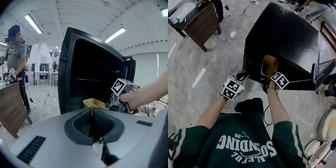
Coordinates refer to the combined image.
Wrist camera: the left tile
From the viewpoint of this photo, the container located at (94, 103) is 0.367 m away.
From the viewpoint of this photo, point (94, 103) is 0.369 m away.
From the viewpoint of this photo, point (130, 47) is 1.736 m away.
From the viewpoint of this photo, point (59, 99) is 0.147 m away.
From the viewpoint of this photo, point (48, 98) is 1.470 m away.
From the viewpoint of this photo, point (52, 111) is 1.008 m away.
